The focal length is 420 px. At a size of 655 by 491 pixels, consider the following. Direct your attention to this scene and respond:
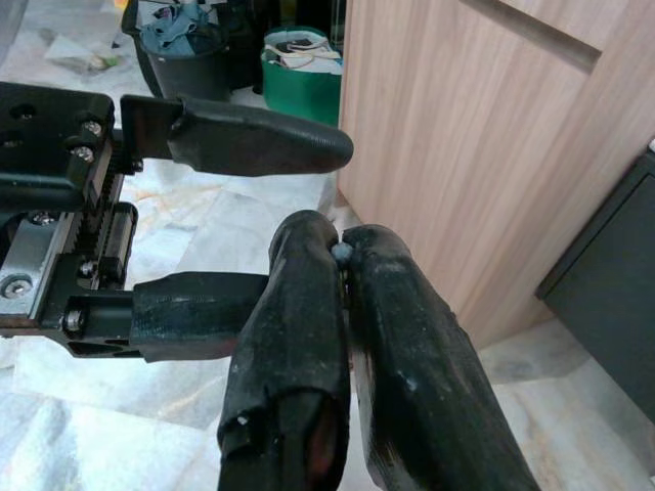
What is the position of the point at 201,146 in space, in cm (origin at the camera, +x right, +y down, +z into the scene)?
(-4.3, -3.2, 14.9)

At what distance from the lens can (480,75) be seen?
1.812ft

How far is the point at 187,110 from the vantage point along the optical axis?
0.138 m

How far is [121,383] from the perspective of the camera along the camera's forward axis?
0.885 meters

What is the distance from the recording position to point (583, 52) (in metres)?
0.412

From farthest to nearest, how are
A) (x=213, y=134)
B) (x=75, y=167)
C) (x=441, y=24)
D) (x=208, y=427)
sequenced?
(x=208, y=427) > (x=441, y=24) > (x=213, y=134) > (x=75, y=167)

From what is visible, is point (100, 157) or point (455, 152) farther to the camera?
point (455, 152)

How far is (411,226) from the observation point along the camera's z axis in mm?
850

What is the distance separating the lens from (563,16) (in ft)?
1.381

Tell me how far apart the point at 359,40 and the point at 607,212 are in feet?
1.796

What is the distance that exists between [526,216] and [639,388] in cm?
36.3

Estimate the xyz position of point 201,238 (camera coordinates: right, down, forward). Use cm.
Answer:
(-33.3, 0.8, 116.0)

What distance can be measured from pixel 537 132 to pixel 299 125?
43.8cm

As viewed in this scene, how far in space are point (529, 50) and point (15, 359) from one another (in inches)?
44.40

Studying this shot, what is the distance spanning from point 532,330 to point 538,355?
0.064m

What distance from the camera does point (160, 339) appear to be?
10.7 cm

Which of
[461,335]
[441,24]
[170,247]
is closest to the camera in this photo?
[461,335]

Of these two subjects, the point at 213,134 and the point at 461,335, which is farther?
the point at 213,134

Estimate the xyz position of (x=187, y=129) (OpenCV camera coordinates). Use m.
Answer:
(-0.045, -0.037, 0.142)

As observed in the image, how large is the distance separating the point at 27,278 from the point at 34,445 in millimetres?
937

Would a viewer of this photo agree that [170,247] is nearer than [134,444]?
No

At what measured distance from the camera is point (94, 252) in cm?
12.4

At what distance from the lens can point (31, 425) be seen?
32.56 inches
